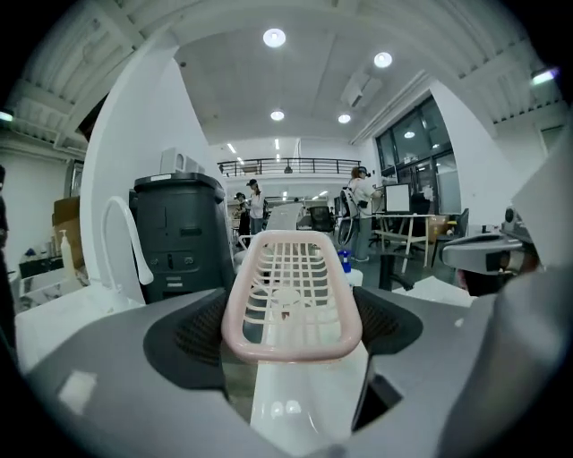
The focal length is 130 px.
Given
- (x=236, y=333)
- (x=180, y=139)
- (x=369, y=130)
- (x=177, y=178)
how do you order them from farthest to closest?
(x=369, y=130) → (x=180, y=139) → (x=177, y=178) → (x=236, y=333)

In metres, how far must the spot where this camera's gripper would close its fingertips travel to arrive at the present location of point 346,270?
0.241

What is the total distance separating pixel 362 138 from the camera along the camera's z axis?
519.2 centimetres

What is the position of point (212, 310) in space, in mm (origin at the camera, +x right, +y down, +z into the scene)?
(-45, 50, 66)

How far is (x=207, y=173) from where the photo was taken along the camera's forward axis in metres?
2.651

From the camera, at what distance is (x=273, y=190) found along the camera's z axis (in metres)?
6.170

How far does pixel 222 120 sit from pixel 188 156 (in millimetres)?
4171

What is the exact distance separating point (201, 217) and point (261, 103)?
5.643 meters

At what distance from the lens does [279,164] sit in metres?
5.989

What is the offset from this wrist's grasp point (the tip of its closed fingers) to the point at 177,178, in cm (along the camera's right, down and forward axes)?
(-58.2, -30.3, 45.5)

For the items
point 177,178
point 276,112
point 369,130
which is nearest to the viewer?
point 177,178

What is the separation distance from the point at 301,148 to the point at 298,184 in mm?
1701

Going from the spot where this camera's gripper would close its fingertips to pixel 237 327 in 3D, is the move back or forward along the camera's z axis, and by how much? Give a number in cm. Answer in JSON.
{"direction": "back", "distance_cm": 4.4}

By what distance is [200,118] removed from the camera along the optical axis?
4.044 m

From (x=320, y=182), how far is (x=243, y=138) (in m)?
4.126

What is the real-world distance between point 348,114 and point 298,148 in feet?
8.668

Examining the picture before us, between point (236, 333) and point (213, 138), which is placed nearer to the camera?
point (236, 333)

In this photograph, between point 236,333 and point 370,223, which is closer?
point 236,333

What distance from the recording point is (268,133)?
537.8 cm

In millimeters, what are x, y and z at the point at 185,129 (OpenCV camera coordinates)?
(-1817, -1728, 1737)

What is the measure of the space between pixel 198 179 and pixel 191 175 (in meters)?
0.044

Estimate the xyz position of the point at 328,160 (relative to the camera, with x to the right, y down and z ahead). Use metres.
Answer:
(1.835, -3.037, 5.724)

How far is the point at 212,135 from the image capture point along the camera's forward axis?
5019 mm

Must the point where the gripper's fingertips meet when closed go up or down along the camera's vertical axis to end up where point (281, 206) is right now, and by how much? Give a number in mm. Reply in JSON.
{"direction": "up", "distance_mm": 264}

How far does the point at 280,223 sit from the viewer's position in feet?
4.254

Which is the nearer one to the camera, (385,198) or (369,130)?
(385,198)

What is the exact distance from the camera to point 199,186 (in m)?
0.661
